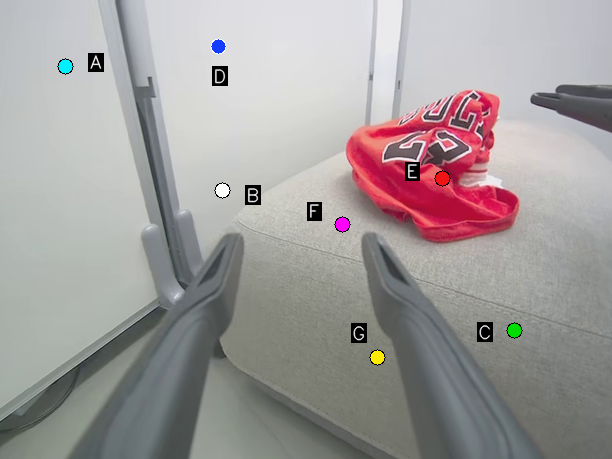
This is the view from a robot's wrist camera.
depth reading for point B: 0.751 m
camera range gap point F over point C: 0.107 m
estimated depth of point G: 0.304 m
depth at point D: 0.629 m
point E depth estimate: 0.312 m
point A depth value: 0.421 m
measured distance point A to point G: 0.551 m
